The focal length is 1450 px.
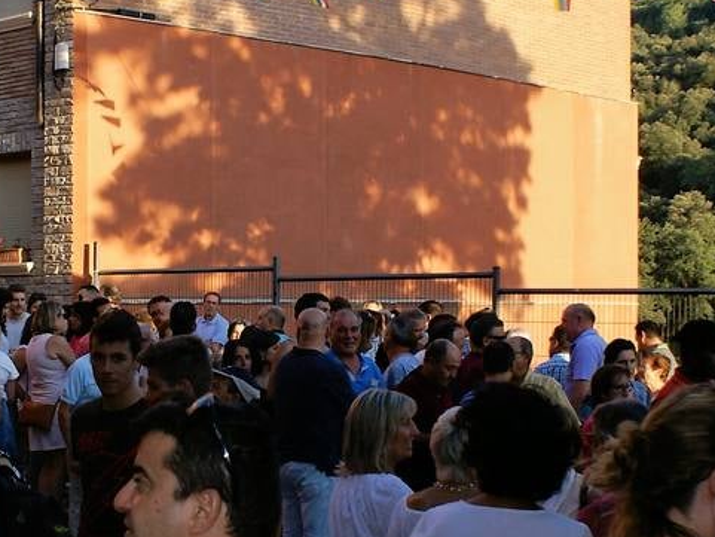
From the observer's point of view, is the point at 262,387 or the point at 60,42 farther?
the point at 60,42

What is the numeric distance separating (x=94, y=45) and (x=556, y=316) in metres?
7.18

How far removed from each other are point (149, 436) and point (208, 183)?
18263mm

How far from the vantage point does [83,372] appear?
860cm

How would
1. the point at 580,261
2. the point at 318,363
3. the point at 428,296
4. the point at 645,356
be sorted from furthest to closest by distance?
the point at 580,261
the point at 428,296
the point at 645,356
the point at 318,363

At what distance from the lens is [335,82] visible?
2244 cm

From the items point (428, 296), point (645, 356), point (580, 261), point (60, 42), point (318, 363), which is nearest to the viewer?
point (318, 363)

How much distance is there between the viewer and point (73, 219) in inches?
748

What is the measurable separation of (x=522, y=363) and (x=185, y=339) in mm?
4004

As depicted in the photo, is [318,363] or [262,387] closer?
[318,363]

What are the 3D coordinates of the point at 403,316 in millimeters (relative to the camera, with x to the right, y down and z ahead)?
(353, 381, 11558)

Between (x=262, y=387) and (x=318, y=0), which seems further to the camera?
(x=318, y=0)

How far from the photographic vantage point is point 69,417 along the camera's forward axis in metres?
7.83

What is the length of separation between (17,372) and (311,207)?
11169 millimetres

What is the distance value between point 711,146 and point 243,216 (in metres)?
25.0

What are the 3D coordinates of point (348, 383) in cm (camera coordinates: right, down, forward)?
(-5, 65, 821)

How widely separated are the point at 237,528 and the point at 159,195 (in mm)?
17845

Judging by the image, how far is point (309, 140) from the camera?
72.2ft

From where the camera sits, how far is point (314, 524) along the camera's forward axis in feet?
25.9

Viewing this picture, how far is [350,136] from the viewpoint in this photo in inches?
892

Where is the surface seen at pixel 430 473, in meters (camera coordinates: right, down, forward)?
(0.45, 1.29, 9.10)

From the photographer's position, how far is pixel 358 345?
34.3 ft

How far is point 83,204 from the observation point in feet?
62.6
